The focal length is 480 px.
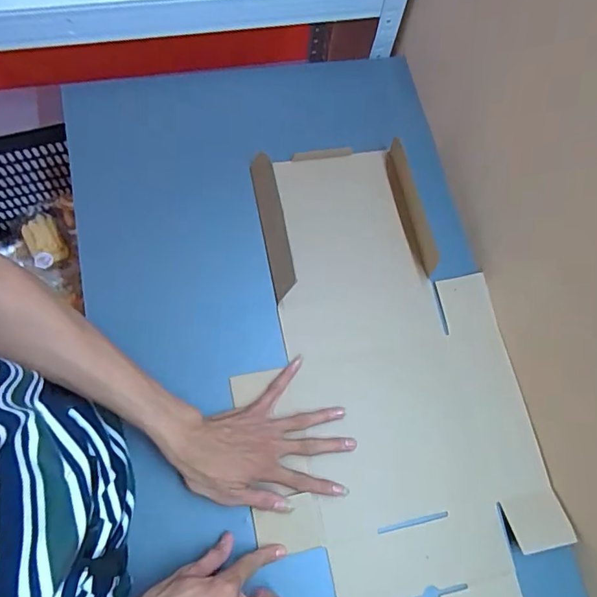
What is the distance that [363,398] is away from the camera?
587 mm

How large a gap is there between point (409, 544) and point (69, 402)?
0.392m

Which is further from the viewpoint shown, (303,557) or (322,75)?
(322,75)

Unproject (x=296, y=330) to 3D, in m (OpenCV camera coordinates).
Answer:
(-0.001, 0.042, 0.624)

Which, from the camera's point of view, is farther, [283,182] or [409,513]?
[283,182]

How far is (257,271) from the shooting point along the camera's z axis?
0.856m

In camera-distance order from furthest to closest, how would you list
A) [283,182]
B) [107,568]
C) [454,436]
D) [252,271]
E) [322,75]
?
[252,271]
[322,75]
[283,182]
[454,436]
[107,568]

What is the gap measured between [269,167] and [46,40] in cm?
32.2

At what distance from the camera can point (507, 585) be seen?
514mm

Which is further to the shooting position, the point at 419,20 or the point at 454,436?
the point at 419,20

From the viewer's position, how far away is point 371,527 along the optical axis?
52.8 cm

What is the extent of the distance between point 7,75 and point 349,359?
35.92 inches

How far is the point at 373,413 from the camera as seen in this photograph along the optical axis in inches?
22.82

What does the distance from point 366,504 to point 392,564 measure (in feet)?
0.224

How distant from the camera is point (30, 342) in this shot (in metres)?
0.434

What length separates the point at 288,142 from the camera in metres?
0.793

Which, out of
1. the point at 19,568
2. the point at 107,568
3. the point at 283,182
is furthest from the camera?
the point at 283,182

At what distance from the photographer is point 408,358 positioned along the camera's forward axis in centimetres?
60.3

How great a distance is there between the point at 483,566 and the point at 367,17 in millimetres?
744

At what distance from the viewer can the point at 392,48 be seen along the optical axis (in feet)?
2.607

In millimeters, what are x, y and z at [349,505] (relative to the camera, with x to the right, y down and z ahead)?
(59, 238, 539)

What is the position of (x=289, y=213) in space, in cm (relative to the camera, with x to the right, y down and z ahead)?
(-1.1, -11.8, 67.6)

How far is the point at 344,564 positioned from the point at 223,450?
7.36 inches
